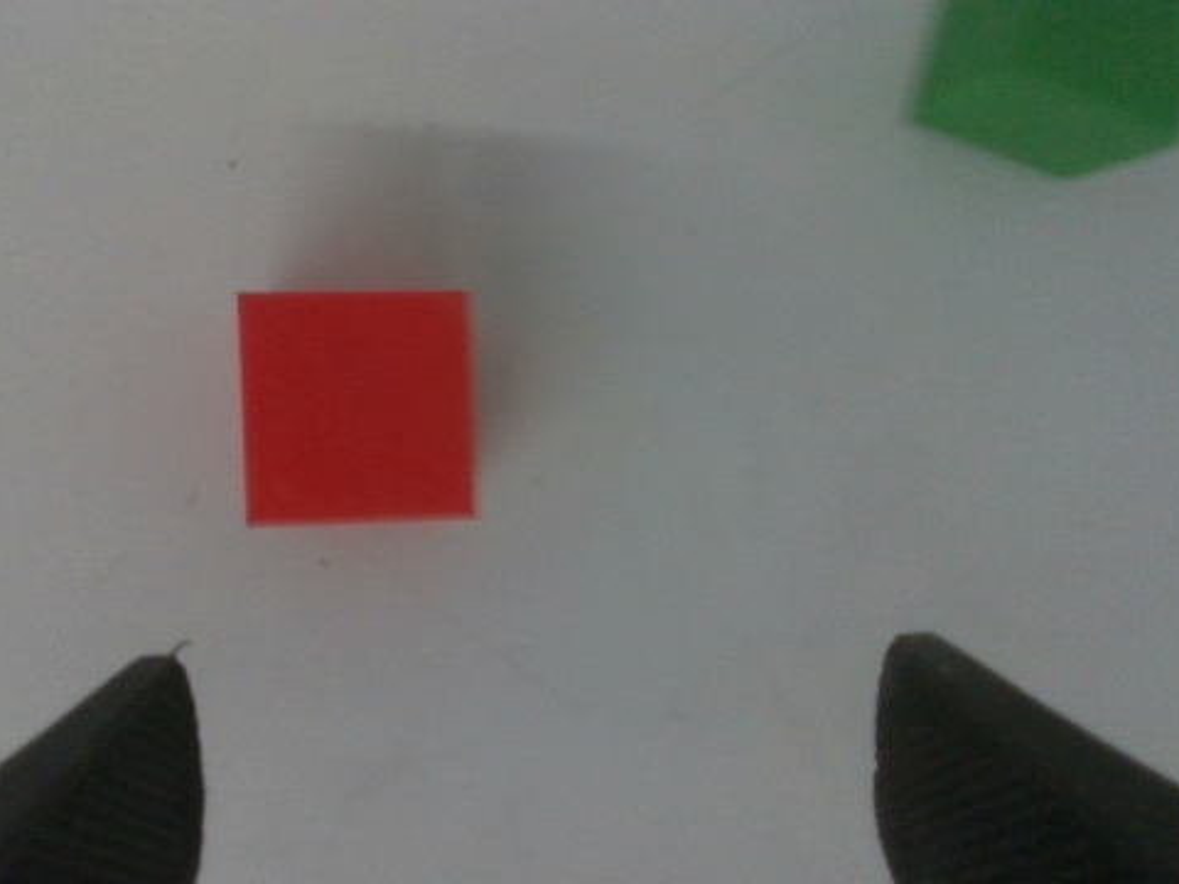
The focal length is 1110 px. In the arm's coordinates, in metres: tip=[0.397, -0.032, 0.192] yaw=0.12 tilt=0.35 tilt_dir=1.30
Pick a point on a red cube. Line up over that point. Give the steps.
Red cube: at (357, 403)
Going straight down, the gripper lands at: (434, 520)
Gap right in the image: about -0.018 m
Gap up in the image: about 0.032 m
Image right, in the arm's axes = (cos(yaw), sin(yaw)) = (cos(0.12), sin(0.12)) = (0.993, 0.120)
Image up, in the arm's axes = (-sin(yaw), cos(yaw)) = (-0.120, 0.993)
Move = gap right * image right + gap up * image up = -0.018 * (0.993, 0.120) + 0.032 * (-0.120, 0.993) = (-0.022, 0.030) m
Goal = tip + move = (0.397, -0.032) + (-0.022, 0.030) = (0.375, -0.002) m
Distance to move = sqrt((-0.022)^2 + 0.030^2) = 0.037 m
Lined up before moving (within 0.02 m)? 0.037 >= 0.02, so no
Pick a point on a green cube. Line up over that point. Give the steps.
Green cube: at (1067, 72)
Going straight down, the gripper lands at: (434, 520)
Gap right in the image: about 0.150 m
Gap up in the image: about 0.103 m
Image right, in the arm's axes = (cos(yaw), sin(yaw)) = (cos(0.12), sin(0.12)) = (0.993, 0.120)
Image up, in the arm's axes = (-sin(yaw), cos(yaw)) = (-0.120, 0.993)
Move = gap right * image right + gap up * image up = 0.150 * (0.993, 0.120) + 0.103 * (-0.120, 0.993) = (0.137, 0.120) m
Goal = tip + move = (0.397, -0.032) + (0.137, 0.120) = (0.534, 0.088) m
Distance to move = sqrt(0.137^2 + 0.120^2) = 0.182 m
Lined up before moving (within 0.02 m)? 0.182 >= 0.02, so no
